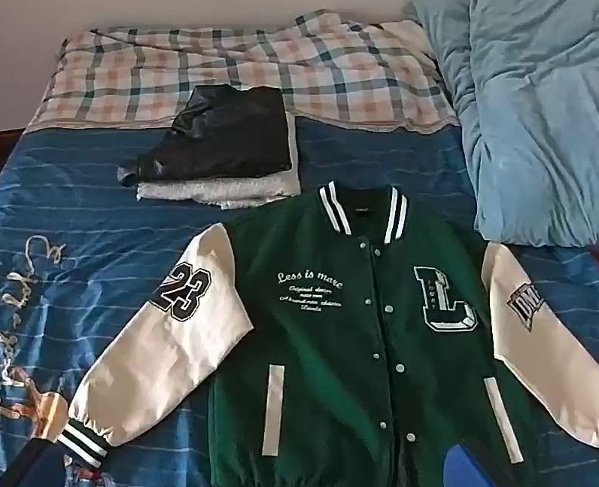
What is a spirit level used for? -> It is used to check whether a surface is perfectly horizontal or vertical.
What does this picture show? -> A green varsity jacket with cream sleeves lies on a bed with blue and plaid covers, near a small stack of folded items and a light blue blanket.
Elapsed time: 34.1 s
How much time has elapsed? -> 34.1 s
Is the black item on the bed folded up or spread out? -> Folded up
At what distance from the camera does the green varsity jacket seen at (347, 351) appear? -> Looks like 72.1 cm.
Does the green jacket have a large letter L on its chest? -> Yes, it does
